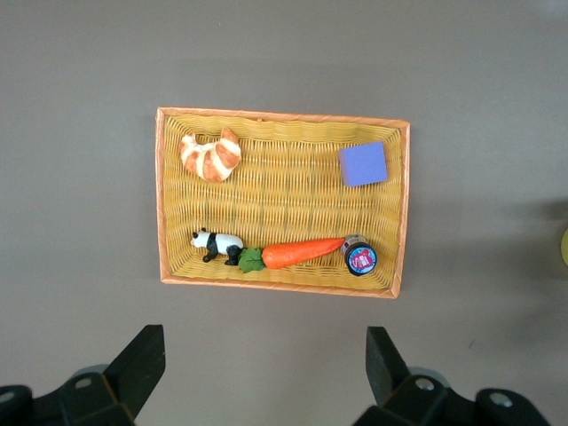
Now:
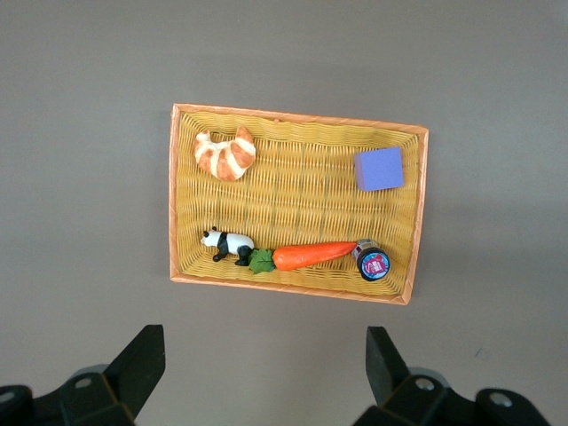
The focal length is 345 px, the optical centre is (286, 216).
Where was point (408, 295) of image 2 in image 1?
[397, 289]
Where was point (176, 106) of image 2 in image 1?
[160, 109]
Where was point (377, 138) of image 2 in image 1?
[360, 133]
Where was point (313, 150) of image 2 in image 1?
[298, 148]
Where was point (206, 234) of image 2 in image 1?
[195, 235]
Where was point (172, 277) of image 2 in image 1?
[163, 279]
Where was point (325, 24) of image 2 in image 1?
[305, 24]
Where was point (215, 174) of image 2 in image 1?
[201, 175]
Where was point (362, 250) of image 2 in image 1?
[349, 245]
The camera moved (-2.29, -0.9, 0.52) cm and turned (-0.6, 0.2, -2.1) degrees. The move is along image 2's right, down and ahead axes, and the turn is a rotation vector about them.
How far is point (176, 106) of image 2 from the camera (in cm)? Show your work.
In image 1: (160, 109)
Lens distortion: small
With the camera's turn undone = (160, 109) rotated by (0.6, -0.2, 2.1) degrees = (162, 100)
Disparity in x = 162 - 176 = -14 px
Pixels from centre = 162 - 286 = -124 px
Depth = (focal length * move right - pixels from centre * move ahead) / disparity = (345 * (-2.29) - (-124) * 0.52) / (-14) = (-790.05 - (-64.48)) / (-14) = -725.57 / (-14) = 51.8 cm
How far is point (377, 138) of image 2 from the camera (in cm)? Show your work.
In image 1: (360, 133)
Lens distortion: small
With the camera's turn undone = (360, 133) rotated by (0.6, -0.2, 2.1) degrees = (362, 132)
Disparity in x = 362 - 377 = -15 px
Pixels from centre = 362 - 286 = 76 px
Depth = (focal length * move right - pixels from centre * move ahead) / disparity = (345 * (-2.29) - 76 * 0.52) / (-15) = (-790.05 - 39.52) / (-15) = -829.57 / (-15) = 55.3 cm
